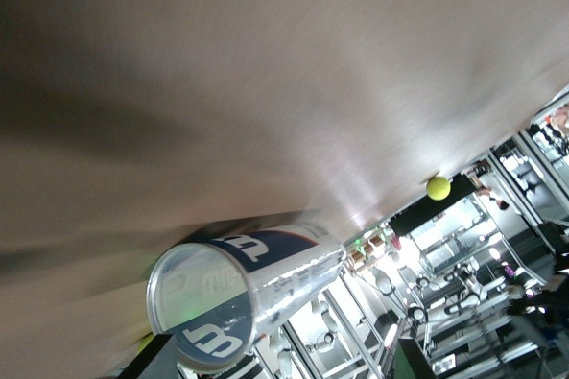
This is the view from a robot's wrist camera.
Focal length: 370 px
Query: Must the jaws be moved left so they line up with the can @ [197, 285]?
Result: yes
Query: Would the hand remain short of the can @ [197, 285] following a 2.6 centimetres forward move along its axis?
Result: yes
